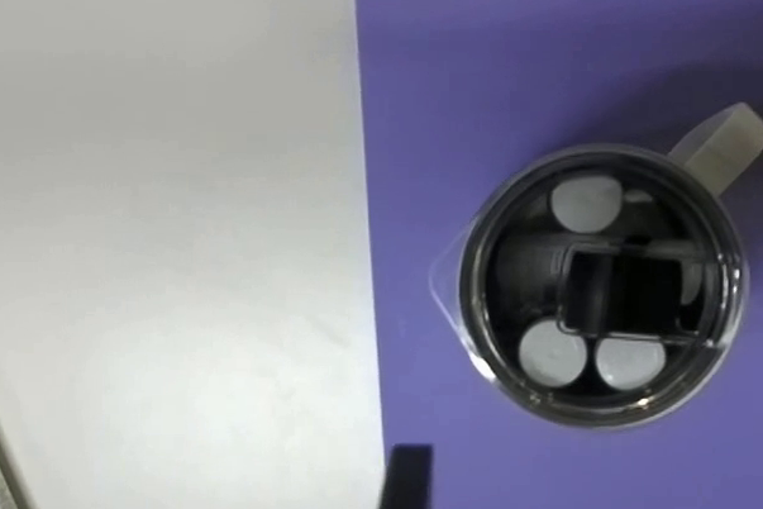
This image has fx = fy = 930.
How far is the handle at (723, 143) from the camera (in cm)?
29.6
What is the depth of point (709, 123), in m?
0.304
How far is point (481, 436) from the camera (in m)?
0.388
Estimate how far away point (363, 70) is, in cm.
35.6
